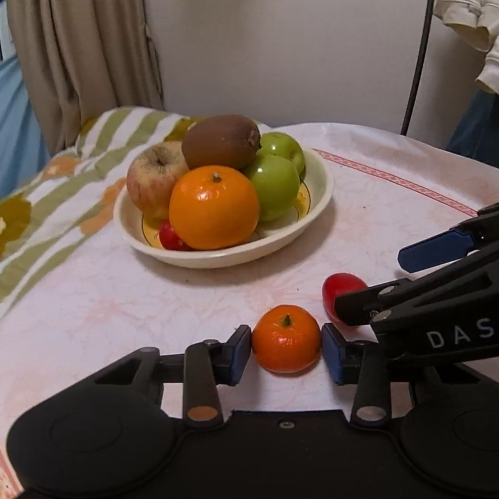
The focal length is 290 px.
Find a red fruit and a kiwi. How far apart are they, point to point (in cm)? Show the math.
Red fruit: pixel (337, 285), depth ≈ 17.5 cm
Kiwi: pixel (227, 139), depth ≈ 18.2 cm
Difference in the image plane ≈ 12.3 cm
Depth difference = 18.2 - 17.5 = 0.7 cm
Straight-line distance = √(difference in the image plane² + depth difference²) = √(12.3² + 0.7²) = 12.3 cm
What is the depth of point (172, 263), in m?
0.20
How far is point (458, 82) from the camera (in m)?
0.56
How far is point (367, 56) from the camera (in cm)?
66.0
